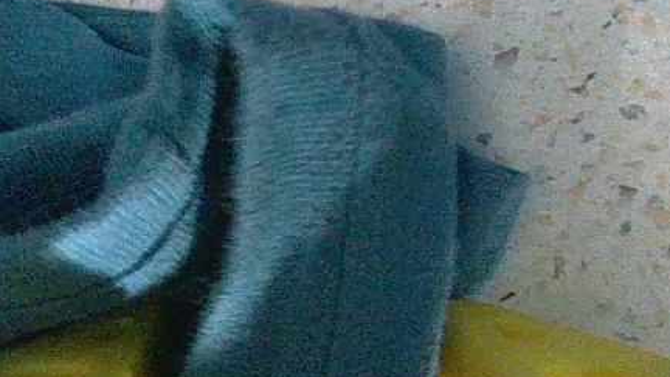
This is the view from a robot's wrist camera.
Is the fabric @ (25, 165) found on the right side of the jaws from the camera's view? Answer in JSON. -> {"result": false}
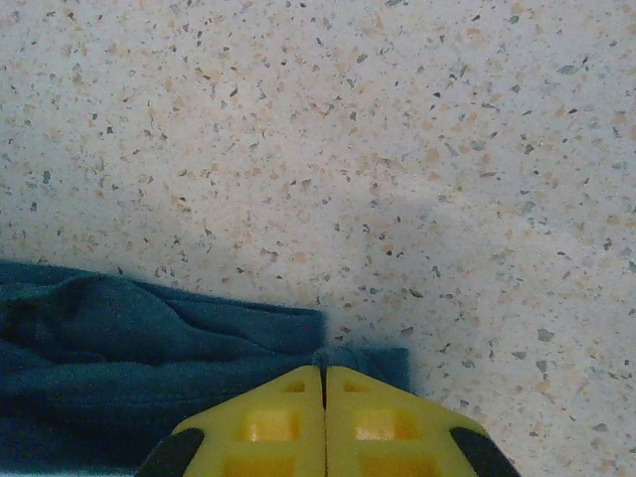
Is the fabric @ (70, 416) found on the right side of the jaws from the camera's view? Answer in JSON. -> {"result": false}
